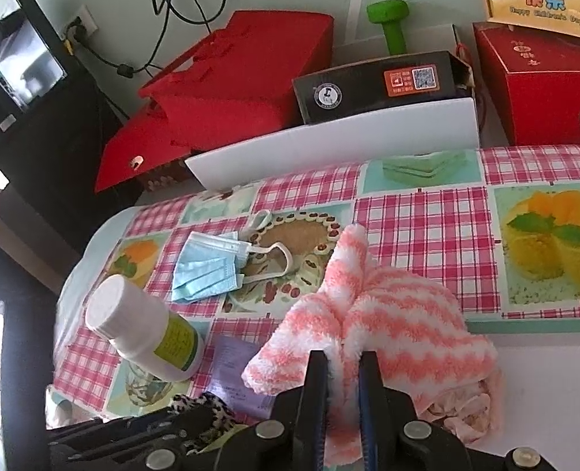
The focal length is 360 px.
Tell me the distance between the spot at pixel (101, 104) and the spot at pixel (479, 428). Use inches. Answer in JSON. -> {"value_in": 35.8}
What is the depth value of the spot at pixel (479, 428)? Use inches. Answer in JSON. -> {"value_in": 5.8}
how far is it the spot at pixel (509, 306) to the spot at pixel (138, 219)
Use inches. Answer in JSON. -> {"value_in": 20.1}
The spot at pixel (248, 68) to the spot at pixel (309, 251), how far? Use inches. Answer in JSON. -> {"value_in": 11.7}
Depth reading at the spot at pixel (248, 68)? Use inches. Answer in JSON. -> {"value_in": 18.1}
